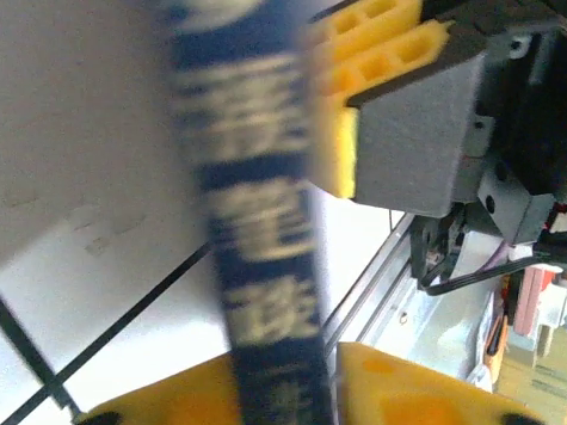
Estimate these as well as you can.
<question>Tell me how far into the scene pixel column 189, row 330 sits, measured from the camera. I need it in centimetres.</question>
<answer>16.5 centimetres</answer>
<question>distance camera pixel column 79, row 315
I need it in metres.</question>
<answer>0.127 metres</answer>
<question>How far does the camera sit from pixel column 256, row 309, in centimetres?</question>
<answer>5.1 centimetres</answer>
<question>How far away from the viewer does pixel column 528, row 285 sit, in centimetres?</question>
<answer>56.7 centimetres</answer>
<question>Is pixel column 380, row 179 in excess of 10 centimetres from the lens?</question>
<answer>yep</answer>
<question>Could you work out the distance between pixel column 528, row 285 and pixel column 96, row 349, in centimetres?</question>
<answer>55.9 centimetres</answer>
